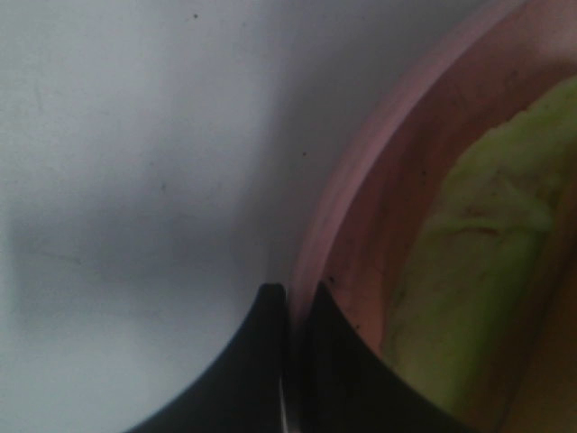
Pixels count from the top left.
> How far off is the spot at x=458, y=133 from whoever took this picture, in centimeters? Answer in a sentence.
The spot at x=458, y=133 has a depth from the camera of 12.0cm.
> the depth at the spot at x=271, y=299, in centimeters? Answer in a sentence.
From the lens, the spot at x=271, y=299 is about 10.4cm away.
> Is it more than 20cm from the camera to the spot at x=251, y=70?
no
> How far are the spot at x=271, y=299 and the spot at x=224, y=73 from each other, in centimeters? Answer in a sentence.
Measured in 3D, the distance from the spot at x=271, y=299 to the spot at x=224, y=73 is 5.9cm.
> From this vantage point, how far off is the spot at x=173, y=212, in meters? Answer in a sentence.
The spot at x=173, y=212 lies at roughly 0.125m from the camera.
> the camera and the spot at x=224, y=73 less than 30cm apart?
yes
